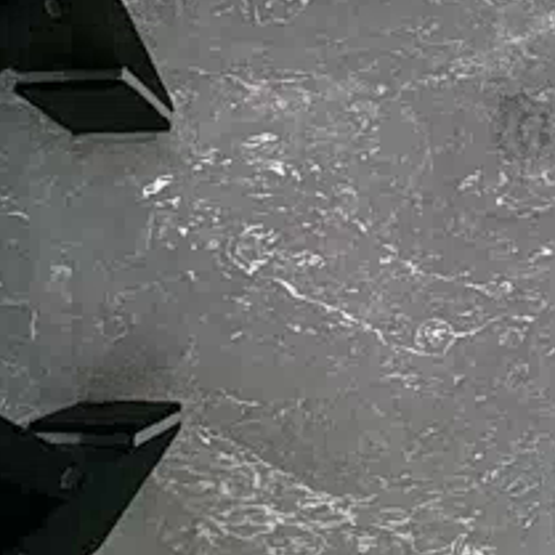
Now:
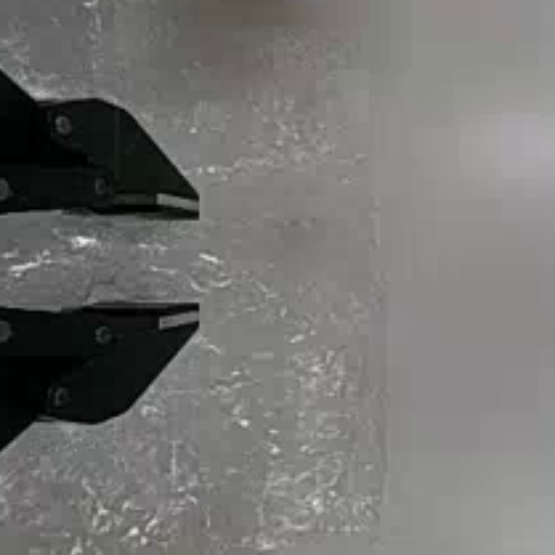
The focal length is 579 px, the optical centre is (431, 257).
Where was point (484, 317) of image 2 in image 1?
out of view
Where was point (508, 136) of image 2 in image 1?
out of view
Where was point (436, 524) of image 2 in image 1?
out of view
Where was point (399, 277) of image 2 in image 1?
out of view
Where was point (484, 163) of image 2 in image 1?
out of view
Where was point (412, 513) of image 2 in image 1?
out of view
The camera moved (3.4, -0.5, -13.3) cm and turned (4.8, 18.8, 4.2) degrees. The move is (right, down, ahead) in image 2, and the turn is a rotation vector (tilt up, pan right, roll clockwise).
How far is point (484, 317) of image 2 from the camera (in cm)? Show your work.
Match in image 1: out of view, so can't triangulate
Estimated depth: about 42.1 cm
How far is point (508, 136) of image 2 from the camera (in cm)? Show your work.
Match in image 1: out of view, so can't triangulate
Estimated depth: about 45.0 cm
